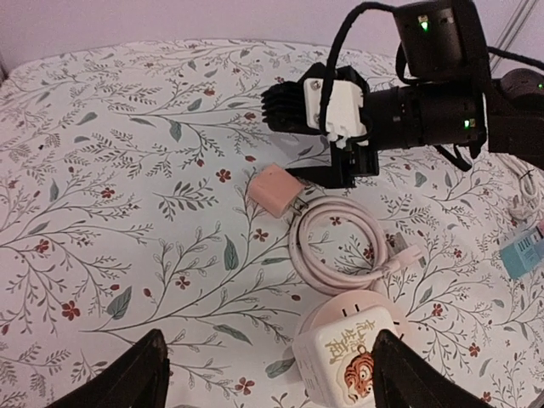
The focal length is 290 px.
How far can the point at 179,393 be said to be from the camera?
0.618ft

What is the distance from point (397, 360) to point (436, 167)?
1.297ft

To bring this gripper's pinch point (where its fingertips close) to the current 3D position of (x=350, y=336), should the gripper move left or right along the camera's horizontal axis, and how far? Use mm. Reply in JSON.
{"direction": "right", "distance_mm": 48}

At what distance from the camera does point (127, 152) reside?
0.306 metres

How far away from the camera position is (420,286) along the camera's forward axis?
27.6 centimetres

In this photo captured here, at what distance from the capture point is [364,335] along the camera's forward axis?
0.155 metres

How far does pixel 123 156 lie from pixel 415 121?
0.987ft

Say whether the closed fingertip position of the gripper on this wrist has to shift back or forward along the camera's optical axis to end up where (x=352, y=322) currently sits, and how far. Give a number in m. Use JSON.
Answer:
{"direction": "forward", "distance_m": 0.067}

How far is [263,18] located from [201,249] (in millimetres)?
433

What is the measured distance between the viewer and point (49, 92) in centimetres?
34.3

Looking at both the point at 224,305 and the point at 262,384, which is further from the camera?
the point at 224,305

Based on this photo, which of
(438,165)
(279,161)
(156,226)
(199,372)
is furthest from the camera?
(438,165)

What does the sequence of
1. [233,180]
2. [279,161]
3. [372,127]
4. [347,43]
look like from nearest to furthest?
[372,127] < [233,180] < [279,161] < [347,43]

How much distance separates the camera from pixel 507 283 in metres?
0.296

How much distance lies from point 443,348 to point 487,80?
25.7 centimetres

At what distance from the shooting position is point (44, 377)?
16.4 cm

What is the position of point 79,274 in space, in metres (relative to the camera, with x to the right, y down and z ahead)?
(-0.175, 0.069, 0.223)

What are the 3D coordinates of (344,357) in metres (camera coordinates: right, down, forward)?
(0.043, 0.091, 0.147)

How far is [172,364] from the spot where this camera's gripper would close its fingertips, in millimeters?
156

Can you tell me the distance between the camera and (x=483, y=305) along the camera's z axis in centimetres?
27.3

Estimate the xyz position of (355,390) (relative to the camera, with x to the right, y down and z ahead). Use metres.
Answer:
(0.049, 0.109, 0.136)

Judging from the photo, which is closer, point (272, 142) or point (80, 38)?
point (272, 142)

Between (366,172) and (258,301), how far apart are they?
150mm

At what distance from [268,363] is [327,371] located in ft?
0.290

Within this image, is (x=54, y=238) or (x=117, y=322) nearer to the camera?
(x=117, y=322)

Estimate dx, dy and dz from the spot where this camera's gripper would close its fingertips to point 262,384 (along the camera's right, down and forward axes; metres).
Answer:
(-0.006, 0.098, 0.111)

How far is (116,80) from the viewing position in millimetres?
375
